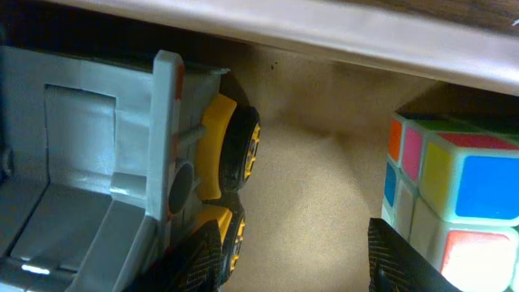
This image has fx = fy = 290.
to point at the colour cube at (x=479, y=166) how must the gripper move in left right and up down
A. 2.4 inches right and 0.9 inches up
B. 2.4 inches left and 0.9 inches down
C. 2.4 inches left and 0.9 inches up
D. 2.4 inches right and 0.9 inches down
A.
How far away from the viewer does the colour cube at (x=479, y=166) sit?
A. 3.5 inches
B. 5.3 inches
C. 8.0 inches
A.
